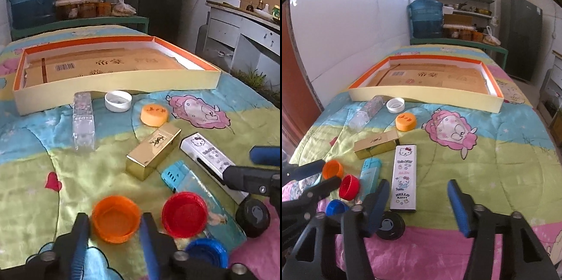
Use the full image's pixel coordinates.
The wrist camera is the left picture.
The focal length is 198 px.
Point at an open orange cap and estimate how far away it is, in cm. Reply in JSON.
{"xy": [116, 219], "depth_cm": 12.2}
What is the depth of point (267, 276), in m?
0.092
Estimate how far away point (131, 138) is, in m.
0.185
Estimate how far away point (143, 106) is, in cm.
20.2
